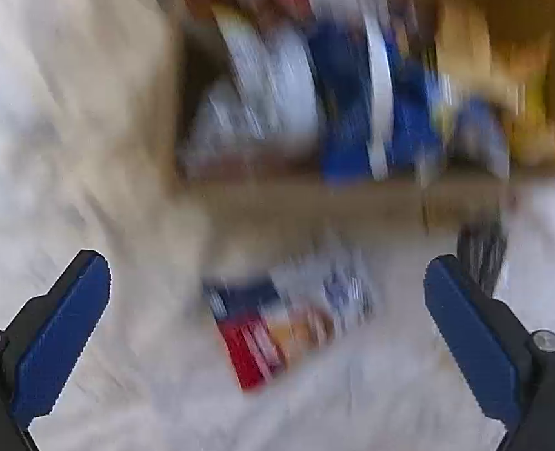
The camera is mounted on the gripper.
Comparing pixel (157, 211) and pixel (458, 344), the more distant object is pixel (157, 211).
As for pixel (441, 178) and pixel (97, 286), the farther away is pixel (441, 178).
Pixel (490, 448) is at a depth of 0.24m.
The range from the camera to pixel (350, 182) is 0.20m.
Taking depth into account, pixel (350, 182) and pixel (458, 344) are 0.12m apart.
